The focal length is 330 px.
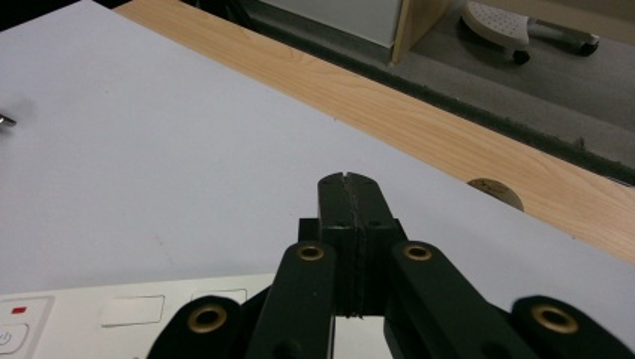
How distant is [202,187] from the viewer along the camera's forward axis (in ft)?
0.81

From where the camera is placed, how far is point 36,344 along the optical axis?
0.16m

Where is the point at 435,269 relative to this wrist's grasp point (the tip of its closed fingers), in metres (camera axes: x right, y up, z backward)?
(0.014, -0.011, 0.050)

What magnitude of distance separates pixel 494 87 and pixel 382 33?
1.725 ft

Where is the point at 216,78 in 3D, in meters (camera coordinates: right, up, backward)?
(-0.103, 0.103, -0.332)

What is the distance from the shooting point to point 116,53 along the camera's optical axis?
35.9 centimetres

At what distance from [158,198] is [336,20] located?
4.726 feet

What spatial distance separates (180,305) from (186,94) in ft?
0.71

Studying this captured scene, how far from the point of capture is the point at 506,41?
4.715 ft

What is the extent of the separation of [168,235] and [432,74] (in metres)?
1.43

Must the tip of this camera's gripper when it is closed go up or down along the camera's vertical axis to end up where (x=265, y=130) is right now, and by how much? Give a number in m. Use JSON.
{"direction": "up", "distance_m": 0.049}

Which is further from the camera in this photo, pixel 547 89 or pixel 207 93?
pixel 547 89

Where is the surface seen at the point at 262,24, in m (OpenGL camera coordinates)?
(-0.273, 0.780, -1.635)

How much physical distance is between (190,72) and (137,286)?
0.24 m

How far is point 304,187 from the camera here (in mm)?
249

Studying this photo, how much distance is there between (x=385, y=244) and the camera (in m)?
0.08

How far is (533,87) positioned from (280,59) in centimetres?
139.3

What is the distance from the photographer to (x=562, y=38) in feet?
5.21

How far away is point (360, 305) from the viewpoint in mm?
79

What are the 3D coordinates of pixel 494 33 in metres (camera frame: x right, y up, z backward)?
(0.799, 0.655, -1.451)

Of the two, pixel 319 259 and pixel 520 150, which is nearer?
pixel 319 259

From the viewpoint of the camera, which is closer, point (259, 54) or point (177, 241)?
point (177, 241)

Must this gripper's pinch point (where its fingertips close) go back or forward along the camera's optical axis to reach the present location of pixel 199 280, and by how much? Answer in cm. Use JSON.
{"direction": "forward", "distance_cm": 6.7}

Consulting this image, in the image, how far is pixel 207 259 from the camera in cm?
21.3

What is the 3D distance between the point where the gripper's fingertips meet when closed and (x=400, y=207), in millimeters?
138

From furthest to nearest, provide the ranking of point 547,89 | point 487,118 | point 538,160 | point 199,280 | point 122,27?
point 547,89 > point 487,118 > point 122,27 > point 538,160 > point 199,280

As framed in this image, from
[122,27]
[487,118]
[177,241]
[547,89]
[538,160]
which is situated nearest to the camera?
[177,241]
